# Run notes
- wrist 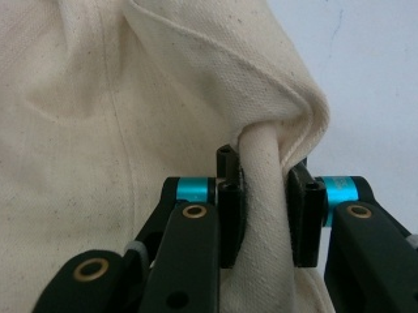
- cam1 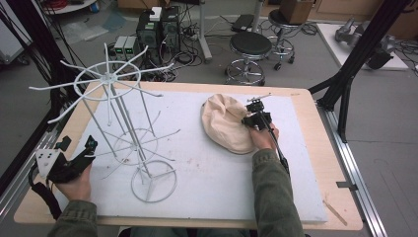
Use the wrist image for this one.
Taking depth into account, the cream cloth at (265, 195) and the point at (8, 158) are 5in apart.
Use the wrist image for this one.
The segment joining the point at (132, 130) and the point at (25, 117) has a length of 2in.
